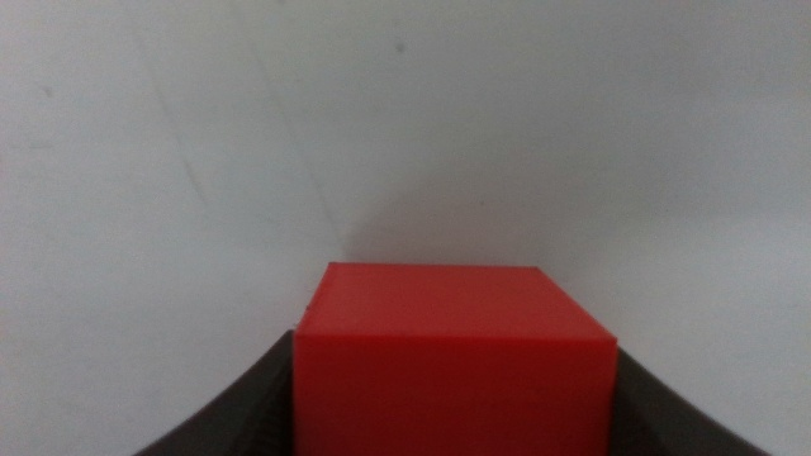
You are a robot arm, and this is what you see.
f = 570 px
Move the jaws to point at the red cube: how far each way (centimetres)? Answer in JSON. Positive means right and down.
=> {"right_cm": 0.2, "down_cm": -1.6}
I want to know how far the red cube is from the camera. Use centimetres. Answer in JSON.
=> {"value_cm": 9.7}
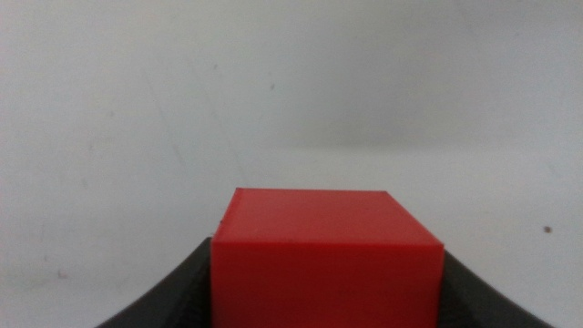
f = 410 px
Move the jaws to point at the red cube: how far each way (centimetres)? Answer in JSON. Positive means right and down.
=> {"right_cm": 0.2, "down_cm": -1.6}
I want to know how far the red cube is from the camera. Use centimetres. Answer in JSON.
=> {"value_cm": 9.7}
